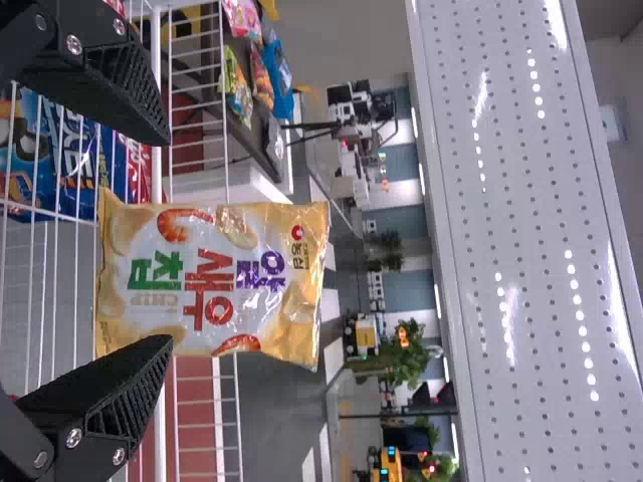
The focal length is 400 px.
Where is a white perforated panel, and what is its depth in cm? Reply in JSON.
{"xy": [522, 252], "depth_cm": 40.7}
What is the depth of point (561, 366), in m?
0.39
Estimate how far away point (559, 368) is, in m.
0.39
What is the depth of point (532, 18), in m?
0.45
